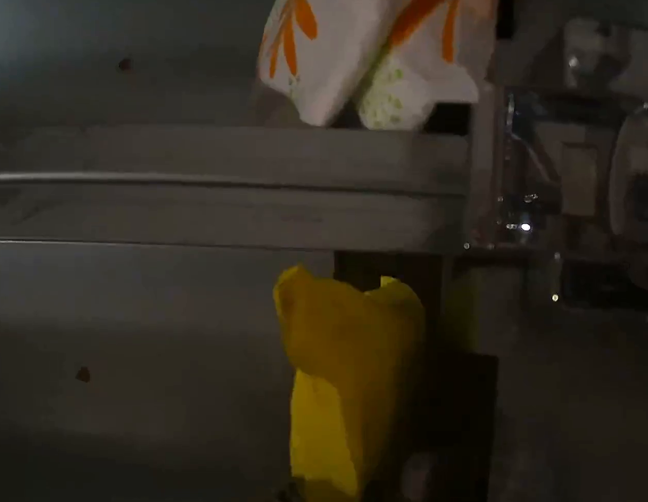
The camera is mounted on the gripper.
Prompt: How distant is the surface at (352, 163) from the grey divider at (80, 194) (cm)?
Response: 5.9

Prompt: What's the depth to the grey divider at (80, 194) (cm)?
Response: 10.9

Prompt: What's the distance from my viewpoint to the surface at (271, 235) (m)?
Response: 0.105

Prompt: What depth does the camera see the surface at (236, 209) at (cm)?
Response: 10.6

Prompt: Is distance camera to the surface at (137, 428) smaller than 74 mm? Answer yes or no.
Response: no

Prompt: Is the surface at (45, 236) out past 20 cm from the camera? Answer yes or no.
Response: no

